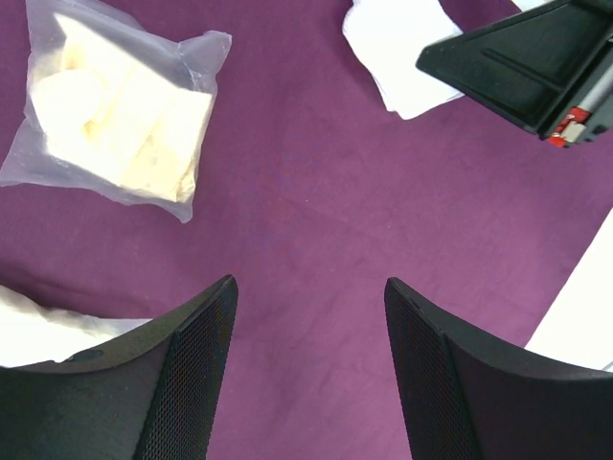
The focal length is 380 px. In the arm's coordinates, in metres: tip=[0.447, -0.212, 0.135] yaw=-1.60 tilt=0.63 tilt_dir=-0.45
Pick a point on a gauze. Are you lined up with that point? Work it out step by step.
Gauze: pixel (397, 48)
Where the gripper would land if it went straight down: (263, 215)
Error right in the image ≈ 0.083 m
Error up in the image ≈ 0.106 m
Image right, in the arm's axes = (cos(yaw), sin(yaw)) = (cos(-1.60), sin(-1.60)) = (-0.029, -1.000)
Image up, in the arm's axes = (-sin(yaw), cos(yaw)) = (1.000, -0.029)
Move = error right * image right + error up * image up = 0.083 * (-0.029, -1.000) + 0.106 * (1.000, -0.029) = (0.104, -0.086) m
Goal = tip + move = (0.447, -0.212) + (0.104, -0.086) = (0.551, -0.298) m
Length of the move = sqrt(0.104^2 + (-0.086)^2) = 0.135 m
Lined up (within 0.02 m)? 0.135 >= 0.02, so no
